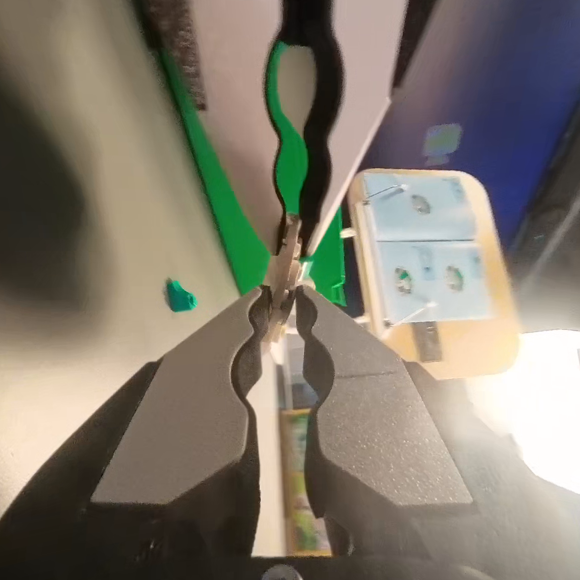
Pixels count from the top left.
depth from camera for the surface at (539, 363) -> 22.8 in
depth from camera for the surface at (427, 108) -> 57.6 in
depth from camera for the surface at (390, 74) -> 5.2 in
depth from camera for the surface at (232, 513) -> 2.9 in
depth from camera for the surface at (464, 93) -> 56.4 in
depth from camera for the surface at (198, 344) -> 4.0 in
